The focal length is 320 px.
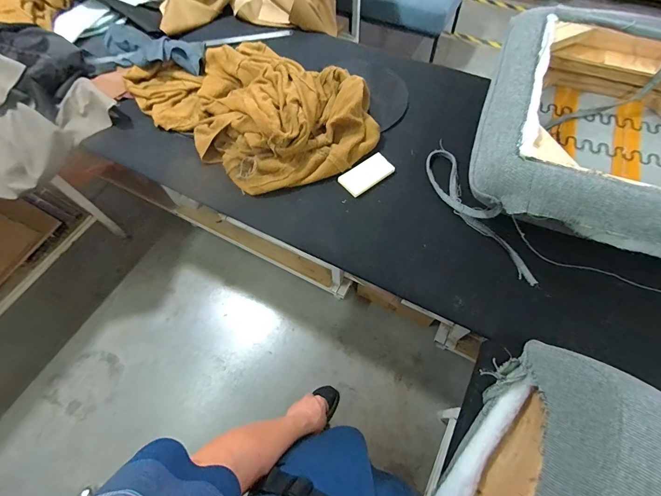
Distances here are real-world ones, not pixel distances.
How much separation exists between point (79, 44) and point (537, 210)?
1.81 meters

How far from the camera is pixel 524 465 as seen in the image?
626 millimetres

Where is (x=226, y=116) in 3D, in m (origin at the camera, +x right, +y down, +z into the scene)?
(-0.349, -0.442, 1.087)

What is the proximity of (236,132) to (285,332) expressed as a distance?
0.93 metres

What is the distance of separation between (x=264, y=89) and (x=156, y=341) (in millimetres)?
1246

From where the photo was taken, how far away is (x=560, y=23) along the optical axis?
0.95m

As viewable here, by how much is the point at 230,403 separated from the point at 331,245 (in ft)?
2.96

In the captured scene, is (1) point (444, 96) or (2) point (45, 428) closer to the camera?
(1) point (444, 96)

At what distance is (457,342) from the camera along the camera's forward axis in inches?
51.18

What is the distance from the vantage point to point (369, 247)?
1.00 m

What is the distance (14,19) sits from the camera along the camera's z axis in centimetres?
125.2

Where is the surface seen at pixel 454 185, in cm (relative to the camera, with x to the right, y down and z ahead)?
(39.2, -19.9, 102.7)

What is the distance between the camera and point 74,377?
4.827 ft

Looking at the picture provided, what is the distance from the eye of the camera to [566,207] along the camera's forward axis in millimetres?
710

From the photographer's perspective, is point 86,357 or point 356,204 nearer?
point 356,204

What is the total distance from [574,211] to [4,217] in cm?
203.7

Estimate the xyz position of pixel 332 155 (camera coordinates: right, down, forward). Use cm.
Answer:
(0.7, -29.8, 104.1)

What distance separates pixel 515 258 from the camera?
2.954 feet

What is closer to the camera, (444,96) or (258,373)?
(444,96)

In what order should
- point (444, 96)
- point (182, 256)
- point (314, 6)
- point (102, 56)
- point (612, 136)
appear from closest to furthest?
1. point (612, 136)
2. point (444, 96)
3. point (102, 56)
4. point (314, 6)
5. point (182, 256)

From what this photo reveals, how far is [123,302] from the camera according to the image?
1.68 meters

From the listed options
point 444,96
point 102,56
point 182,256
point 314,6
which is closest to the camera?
point 444,96

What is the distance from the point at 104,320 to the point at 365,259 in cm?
143.3
